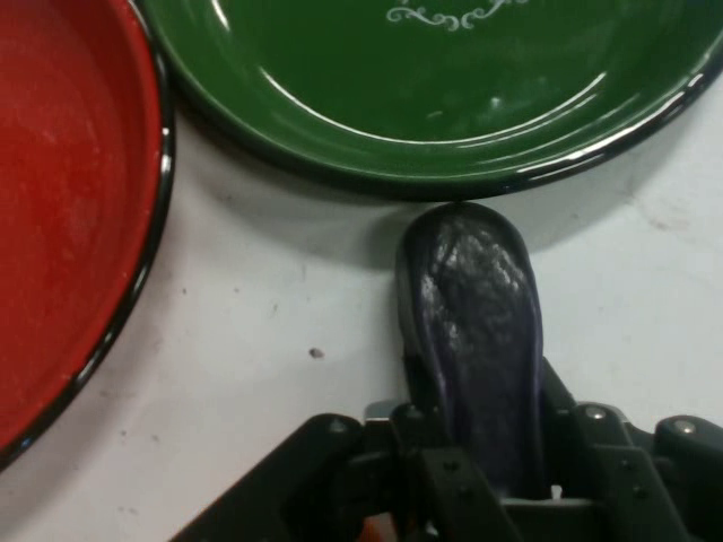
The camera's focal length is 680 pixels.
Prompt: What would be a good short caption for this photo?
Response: Gripper reaching in beside enamel dishes

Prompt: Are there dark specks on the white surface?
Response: Yes, a few small dark specks are scattered on it.

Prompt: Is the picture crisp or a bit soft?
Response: A bit soft and grainy

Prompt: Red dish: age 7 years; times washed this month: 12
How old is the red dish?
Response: 7 years

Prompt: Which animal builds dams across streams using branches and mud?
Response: The beaver

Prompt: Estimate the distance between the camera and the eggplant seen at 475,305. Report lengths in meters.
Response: Approx. 0.168m

